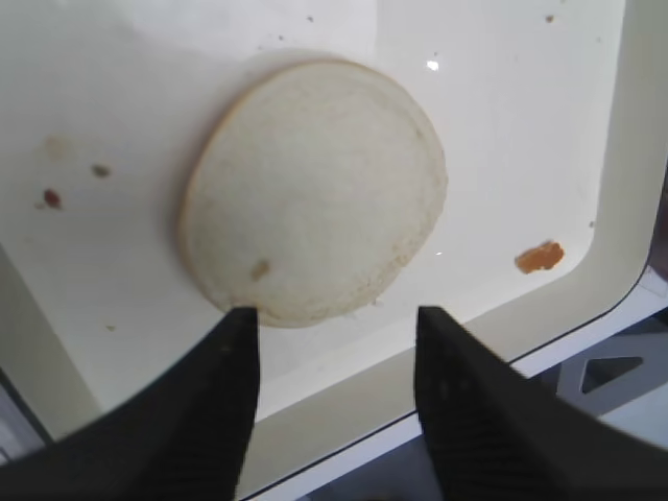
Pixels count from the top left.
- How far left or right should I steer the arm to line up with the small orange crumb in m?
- It's 0.098 meters right.
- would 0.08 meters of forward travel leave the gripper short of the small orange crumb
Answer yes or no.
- Yes
